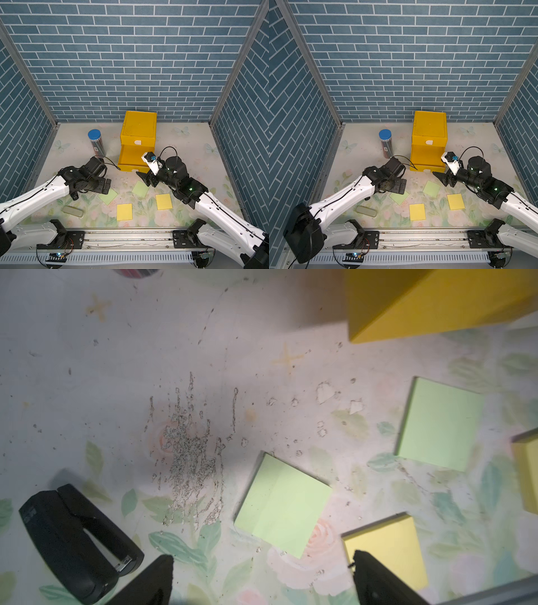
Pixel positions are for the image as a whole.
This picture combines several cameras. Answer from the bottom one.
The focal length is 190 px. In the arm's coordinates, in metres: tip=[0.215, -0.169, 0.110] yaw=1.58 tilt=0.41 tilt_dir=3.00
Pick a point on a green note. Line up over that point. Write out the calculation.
Green note: at (283, 504)
Spot straight below the gripper: (256, 494)
Gap right in the image ≈ 0.027 m
Gap up in the image ≈ -0.011 m
Image right, in the arm's axes = (cos(yaw), sin(yaw)) = (cos(1.58), sin(1.58)) = (-0.009, 1.000)
Image up, in the arm's axes = (-sin(yaw), cos(yaw)) = (-1.000, -0.009)
Move = gap right · image right + gap up · image up = 0.027 · (-0.009, 1.000) + (-0.011) · (-1.000, -0.009) = (0.011, 0.027) m
Goal = tip + move = (0.215, -0.169) + (0.011, 0.027) = (0.226, -0.142) m
Distance to move = √(0.011² + 0.027²) = 0.029 m
Lined up to begin with (within 0.02 m)? 0.029 ≥ 0.02, so no
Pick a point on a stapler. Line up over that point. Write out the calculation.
Stapler: at (78, 542)
Spot straight below the gripper: (256, 494)
Gap right in the image ≈ -0.158 m
Gap up in the image ≈ -0.031 m
Image right, in the arm's axes = (cos(yaw), sin(yaw)) = (cos(1.58), sin(1.58)) = (-0.009, 1.000)
Image up, in the arm's axes = (-sin(yaw), cos(yaw)) = (-1.000, -0.009)
Move = gap right · image right + gap up · image up = -0.158 · (-0.009, 1.000) + (-0.031) · (-1.000, -0.009) = (0.032, -0.158) m
Goal = tip + move = (0.215, -0.169) + (0.032, -0.158) = (0.247, -0.327) m
Distance to move = √(0.032² + (-0.158)²) = 0.161 m
Lined up to begin with (within 0.02 m)? 0.161 ≥ 0.02, so no
